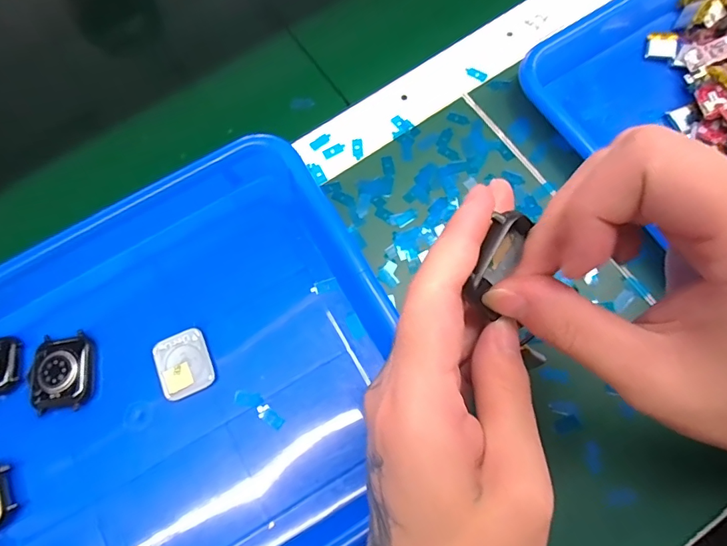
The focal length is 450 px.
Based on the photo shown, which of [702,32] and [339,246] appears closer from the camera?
[339,246]

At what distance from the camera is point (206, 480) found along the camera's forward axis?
26.9 cm

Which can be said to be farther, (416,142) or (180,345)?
(416,142)

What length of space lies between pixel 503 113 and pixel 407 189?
94 millimetres

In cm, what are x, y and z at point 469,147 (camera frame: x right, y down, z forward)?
(7.5, -8.9, 32.3)

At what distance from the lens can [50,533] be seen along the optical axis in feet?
0.873

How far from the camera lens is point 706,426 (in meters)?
0.141

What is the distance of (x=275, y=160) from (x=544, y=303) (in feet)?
0.686

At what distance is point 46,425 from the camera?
28.1 centimetres

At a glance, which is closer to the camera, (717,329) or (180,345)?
(717,329)

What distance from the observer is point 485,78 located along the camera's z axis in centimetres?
34.0

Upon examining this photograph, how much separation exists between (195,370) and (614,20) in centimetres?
38.6

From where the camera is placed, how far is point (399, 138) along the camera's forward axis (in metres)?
0.329

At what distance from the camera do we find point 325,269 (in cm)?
30.1

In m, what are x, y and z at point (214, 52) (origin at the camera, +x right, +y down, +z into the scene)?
(-0.721, -1.064, 2.186)

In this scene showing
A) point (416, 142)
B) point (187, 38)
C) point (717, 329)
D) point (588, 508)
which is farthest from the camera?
point (187, 38)

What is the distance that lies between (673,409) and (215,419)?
9.29 inches

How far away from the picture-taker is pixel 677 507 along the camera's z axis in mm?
251

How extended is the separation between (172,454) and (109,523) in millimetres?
50

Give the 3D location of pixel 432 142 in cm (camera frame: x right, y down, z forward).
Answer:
(5.0, -9.4, 32.6)

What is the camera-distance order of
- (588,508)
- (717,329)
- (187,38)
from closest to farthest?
(717,329) < (588,508) < (187,38)

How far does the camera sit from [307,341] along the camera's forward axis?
0.959 ft
